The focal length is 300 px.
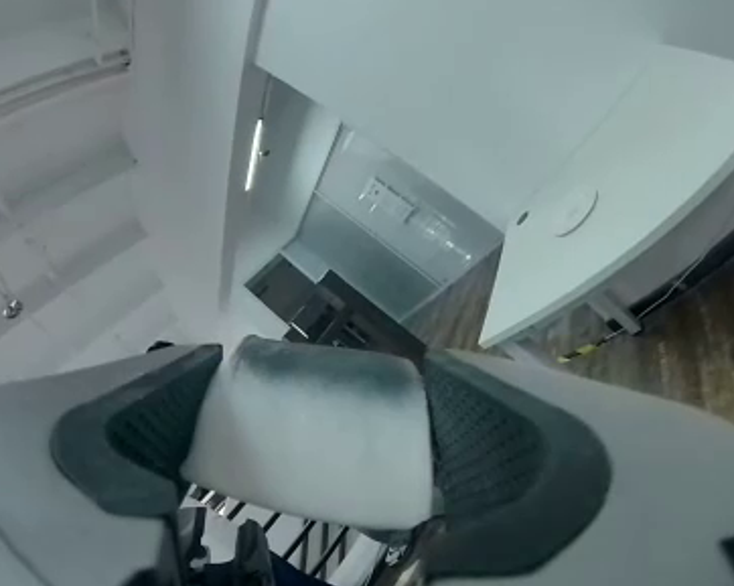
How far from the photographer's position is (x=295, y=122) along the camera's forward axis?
3.252 m

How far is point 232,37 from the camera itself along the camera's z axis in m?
0.980

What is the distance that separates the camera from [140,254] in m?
3.321

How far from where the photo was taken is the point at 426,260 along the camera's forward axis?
13.847 ft

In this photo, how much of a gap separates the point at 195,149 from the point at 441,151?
155.7 centimetres

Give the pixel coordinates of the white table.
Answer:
(672, 165)

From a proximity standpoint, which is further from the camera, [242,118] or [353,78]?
[242,118]

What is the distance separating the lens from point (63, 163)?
1713 mm

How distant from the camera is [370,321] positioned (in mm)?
2210

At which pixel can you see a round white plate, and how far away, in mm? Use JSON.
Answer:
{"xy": [572, 209], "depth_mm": 742}

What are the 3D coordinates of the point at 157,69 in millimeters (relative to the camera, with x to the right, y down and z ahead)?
(-1318, -1347, 1289)

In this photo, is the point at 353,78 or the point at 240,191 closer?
the point at 353,78

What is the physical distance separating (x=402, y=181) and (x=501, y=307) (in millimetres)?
3026

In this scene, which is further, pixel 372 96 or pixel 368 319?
pixel 368 319

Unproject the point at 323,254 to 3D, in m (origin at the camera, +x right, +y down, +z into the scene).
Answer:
(-0.710, -0.617, 4.989)

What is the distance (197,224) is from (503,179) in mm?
2267

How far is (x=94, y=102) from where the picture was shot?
154.7 centimetres

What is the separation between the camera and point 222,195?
183.5 centimetres

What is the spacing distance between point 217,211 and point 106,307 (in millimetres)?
2941
